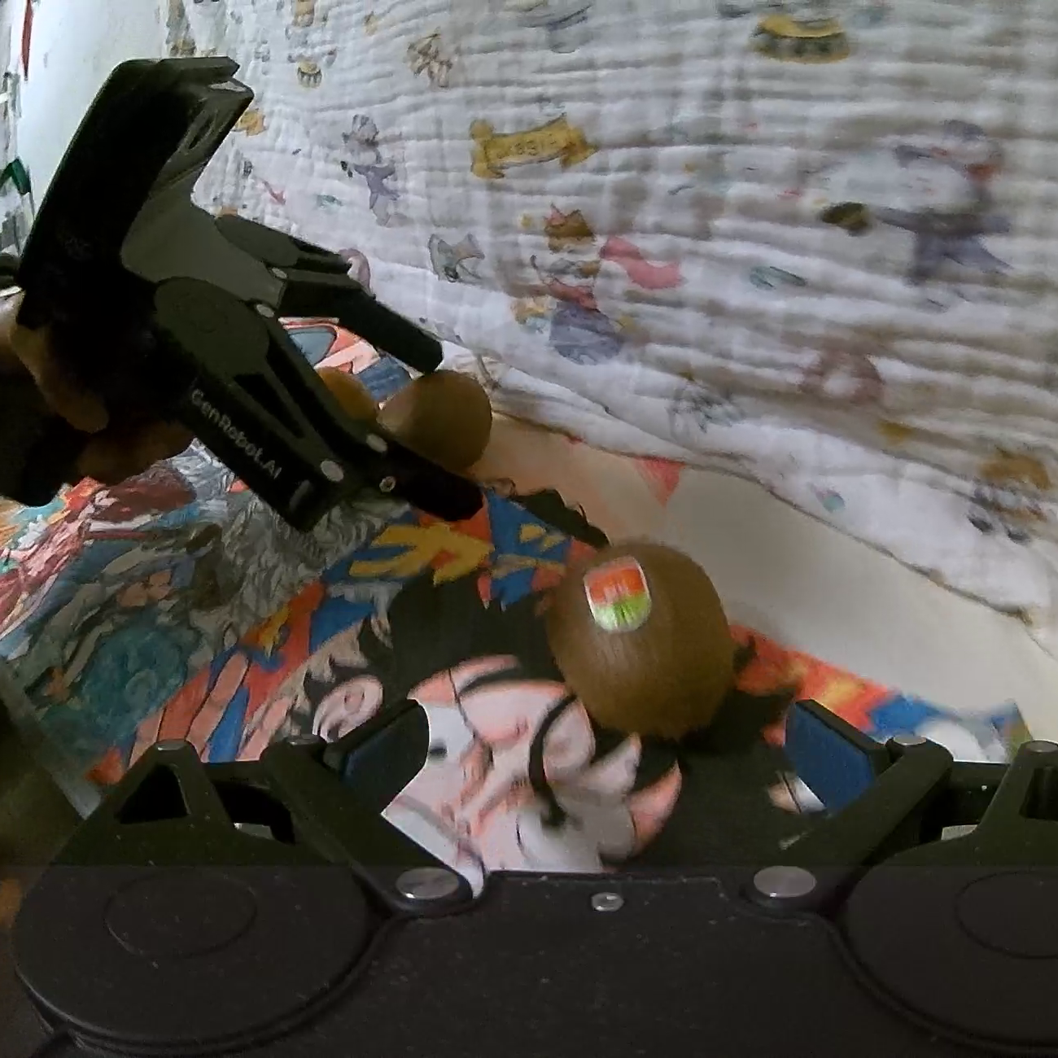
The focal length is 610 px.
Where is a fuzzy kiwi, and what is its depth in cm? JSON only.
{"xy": [662, 674], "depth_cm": 17.1}
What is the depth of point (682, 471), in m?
0.294
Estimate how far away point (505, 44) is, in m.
0.205
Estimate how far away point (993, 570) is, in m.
0.229
